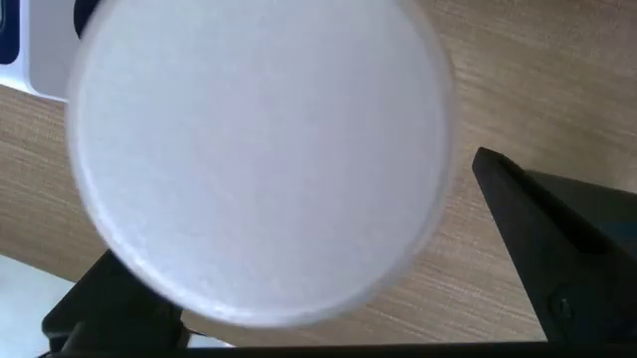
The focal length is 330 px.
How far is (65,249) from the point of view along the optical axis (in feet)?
0.723

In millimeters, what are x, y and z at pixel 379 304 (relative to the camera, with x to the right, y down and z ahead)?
(40, 81, 205)

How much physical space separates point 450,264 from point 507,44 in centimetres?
13.0

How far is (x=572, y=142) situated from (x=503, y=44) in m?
0.068

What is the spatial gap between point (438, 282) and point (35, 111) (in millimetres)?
279

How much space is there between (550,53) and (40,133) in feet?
1.028

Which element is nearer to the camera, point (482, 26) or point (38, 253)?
point (482, 26)

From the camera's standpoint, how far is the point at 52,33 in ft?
0.538

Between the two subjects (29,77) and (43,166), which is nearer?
(29,77)

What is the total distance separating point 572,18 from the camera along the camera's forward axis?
17.4 cm

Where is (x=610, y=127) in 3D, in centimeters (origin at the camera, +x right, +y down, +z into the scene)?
(16.2, -2.8, 17.8)

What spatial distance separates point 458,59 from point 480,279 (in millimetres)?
131

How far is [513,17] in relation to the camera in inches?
6.95

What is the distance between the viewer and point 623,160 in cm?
18.0

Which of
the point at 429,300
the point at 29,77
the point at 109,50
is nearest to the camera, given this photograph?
the point at 109,50

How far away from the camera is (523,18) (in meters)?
0.176

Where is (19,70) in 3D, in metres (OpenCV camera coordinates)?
(-0.149, -0.054, 0.161)

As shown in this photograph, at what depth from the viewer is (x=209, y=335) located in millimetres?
223

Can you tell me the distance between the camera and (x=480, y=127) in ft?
0.607

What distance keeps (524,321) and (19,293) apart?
1.109 ft

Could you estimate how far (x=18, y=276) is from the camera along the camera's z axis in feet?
0.742

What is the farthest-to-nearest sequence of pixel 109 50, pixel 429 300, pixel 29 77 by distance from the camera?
pixel 429 300 → pixel 29 77 → pixel 109 50
